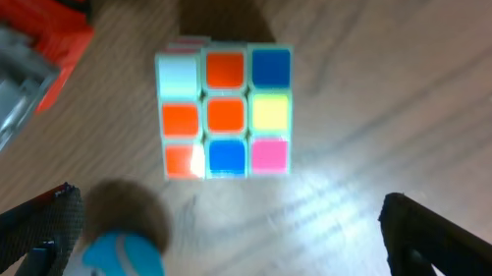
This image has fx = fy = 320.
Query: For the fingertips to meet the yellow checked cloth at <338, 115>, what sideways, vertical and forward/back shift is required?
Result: not in frame
Query: Can you see the cube? (Y/N)
Result: Y
